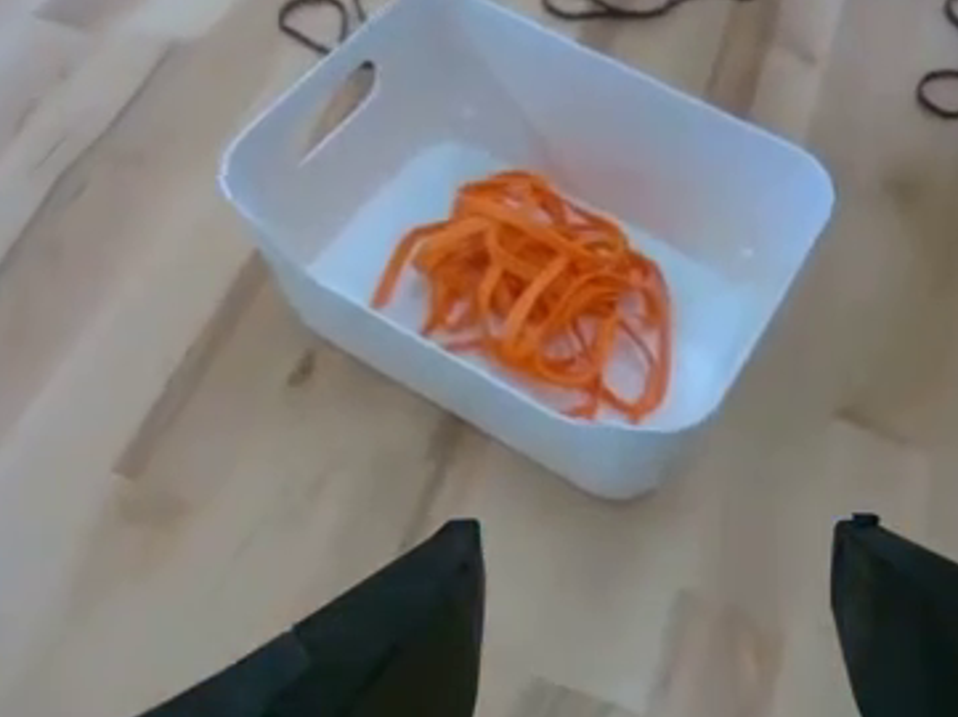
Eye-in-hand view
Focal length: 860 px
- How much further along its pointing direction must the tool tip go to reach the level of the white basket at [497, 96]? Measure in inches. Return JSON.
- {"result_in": 12.2}
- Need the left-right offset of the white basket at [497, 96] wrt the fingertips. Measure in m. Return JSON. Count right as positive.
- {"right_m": -0.049}
